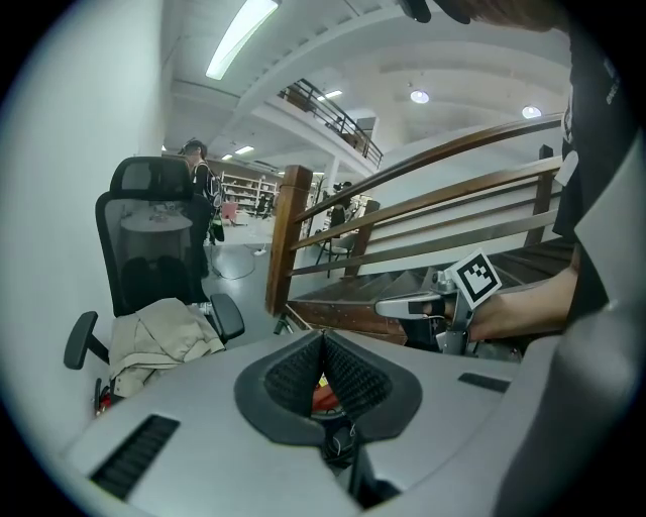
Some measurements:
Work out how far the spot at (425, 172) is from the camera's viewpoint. 1.67 meters
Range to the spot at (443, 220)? 1.57 meters
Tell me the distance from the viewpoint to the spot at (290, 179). 1.03 meters
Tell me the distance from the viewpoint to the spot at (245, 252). 2.61 meters
